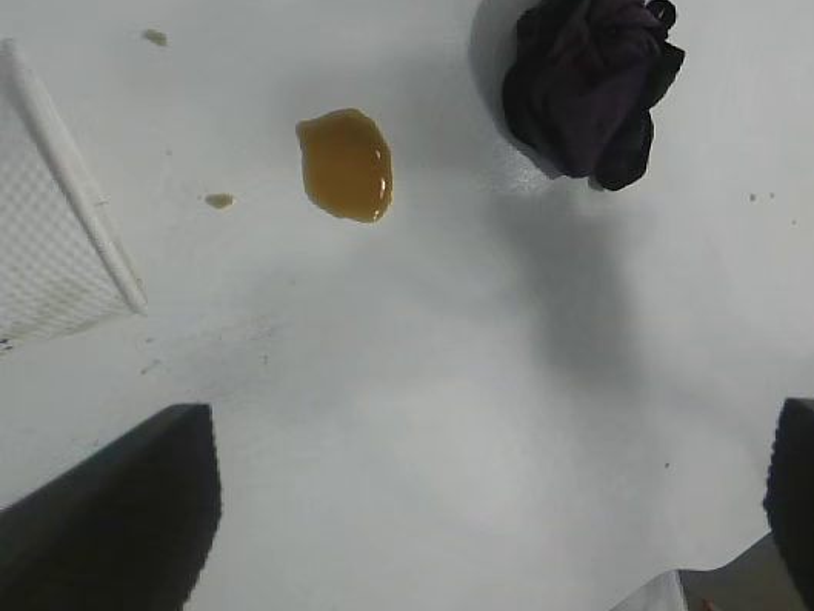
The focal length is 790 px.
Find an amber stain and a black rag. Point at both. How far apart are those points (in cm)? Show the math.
Amber stain: at (343, 145), depth ≈ 34.4 cm
Black rag: at (596, 59), depth ≈ 35.9 cm
Gap in the image plane ≈ 11.8 cm
Depth gap = 35.9 - 34.4 = 1.5 cm
Straight-line distance = sqrt(gap in the image plane^2 + depth gap^2) = sqrt(11.8^2 + 1.5^2) = 11.9 cm
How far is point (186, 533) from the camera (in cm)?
11.2
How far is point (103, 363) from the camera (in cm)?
30.6
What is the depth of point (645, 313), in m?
0.460
